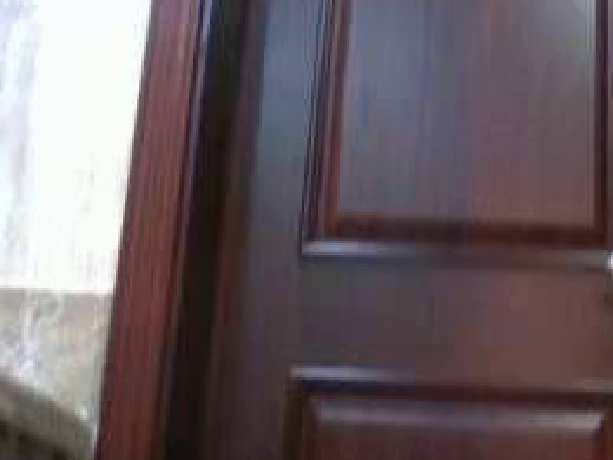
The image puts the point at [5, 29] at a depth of 1171 mm.
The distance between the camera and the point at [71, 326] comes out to 980 mm.
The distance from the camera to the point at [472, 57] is 1104 mm.
